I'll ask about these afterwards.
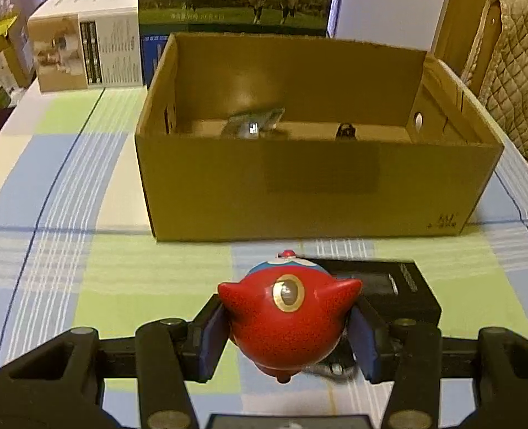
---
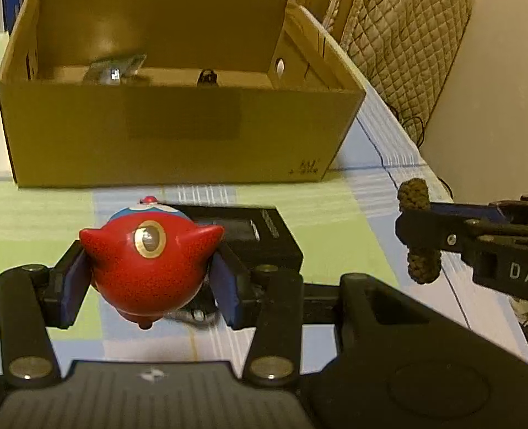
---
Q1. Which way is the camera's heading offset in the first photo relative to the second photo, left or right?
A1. left

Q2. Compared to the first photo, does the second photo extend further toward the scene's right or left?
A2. right

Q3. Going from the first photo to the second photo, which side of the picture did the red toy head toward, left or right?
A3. left

